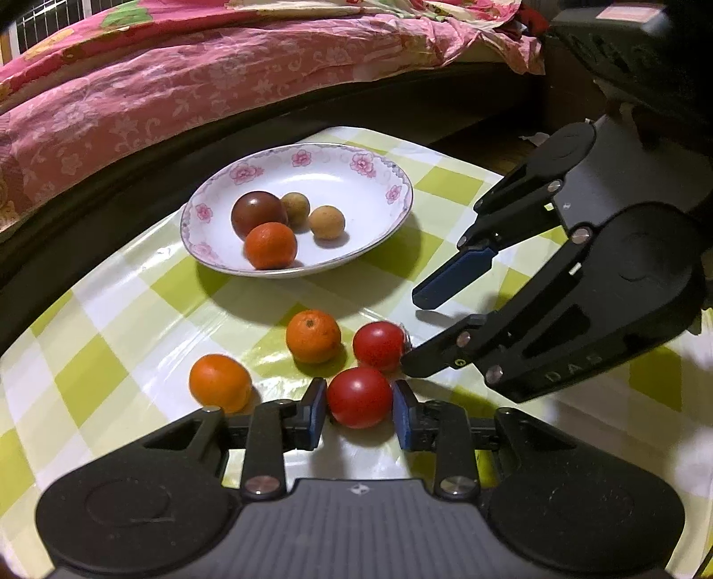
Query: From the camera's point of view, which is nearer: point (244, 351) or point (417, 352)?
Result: point (417, 352)
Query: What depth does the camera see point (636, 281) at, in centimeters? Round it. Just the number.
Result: 7
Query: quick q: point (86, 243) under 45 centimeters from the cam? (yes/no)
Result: Yes.
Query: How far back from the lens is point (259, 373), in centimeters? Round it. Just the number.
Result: 18
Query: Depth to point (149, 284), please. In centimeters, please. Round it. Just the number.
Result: 22
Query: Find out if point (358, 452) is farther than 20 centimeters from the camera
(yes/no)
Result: No.
